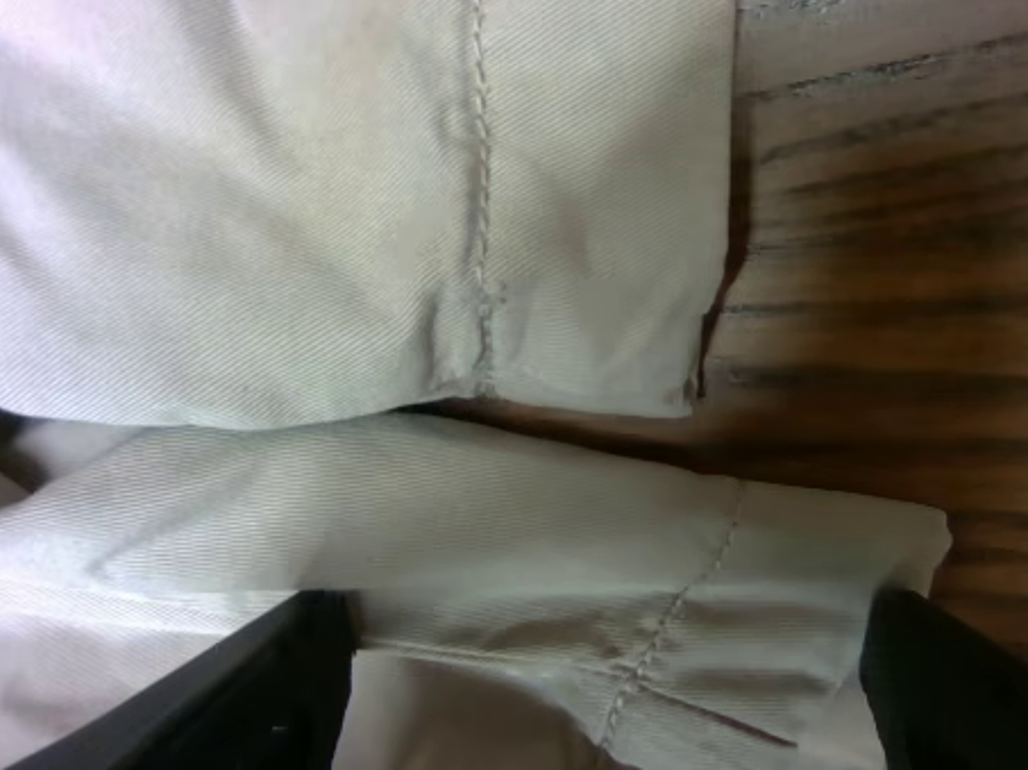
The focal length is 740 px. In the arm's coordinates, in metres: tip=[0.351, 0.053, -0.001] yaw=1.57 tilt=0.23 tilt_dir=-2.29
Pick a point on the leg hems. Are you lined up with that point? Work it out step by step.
Leg hems: at (595, 294)
Spot straight below the gripper: (615, 601)
Error right in the image ≈ -0.003 m
Error up in the image ≈ 0.042 m
Image right, in the arm's axes = (cos(yaw), sin(yaw)) = (cos(1.57), sin(1.57)) = (0.001, 1.000)
Image up, in the arm's axes = (-sin(yaw), cos(yaw)) = (-1.000, 0.001)
Move = error right × image right + error up × image up = -0.003 × (0.001, 1.000) + 0.042 × (-1.000, 0.001) = (-0.042, -0.003) m
Target = tip + move = (0.351, 0.053) + (-0.042, -0.003) = (0.309, 0.050) m
Distance to move = √((-0.042)² + (-0.003)²) = 0.042 m
Lined up (within 0.02 m)? 0.042 ≥ 0.02, so no
